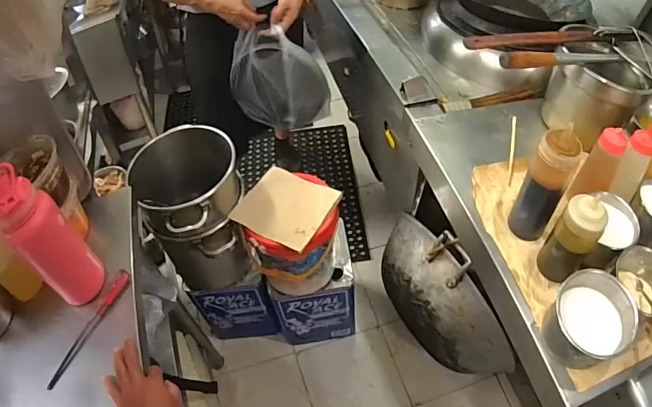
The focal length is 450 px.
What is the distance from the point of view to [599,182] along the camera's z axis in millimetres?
715

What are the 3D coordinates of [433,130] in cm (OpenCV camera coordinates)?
(21.7, -15.3, 90.4)

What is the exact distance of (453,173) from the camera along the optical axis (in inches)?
32.85

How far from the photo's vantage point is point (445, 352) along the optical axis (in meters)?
1.042

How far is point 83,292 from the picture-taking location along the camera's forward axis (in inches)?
24.26

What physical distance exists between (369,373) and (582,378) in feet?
2.857

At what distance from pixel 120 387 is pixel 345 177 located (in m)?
1.460

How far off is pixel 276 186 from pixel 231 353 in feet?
2.279

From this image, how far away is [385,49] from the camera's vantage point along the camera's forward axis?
108.5cm

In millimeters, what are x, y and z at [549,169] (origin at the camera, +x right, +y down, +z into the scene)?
(327, -60, 608)

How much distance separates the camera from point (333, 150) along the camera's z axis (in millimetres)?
2036

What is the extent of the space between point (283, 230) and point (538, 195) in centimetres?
55.5

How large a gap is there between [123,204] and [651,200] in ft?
3.189

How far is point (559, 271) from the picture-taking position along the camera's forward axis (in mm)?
644

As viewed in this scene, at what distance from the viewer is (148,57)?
7.236 feet

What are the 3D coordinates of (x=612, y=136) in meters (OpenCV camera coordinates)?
(0.472, -0.130, 0.640)

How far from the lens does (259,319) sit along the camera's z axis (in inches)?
54.13
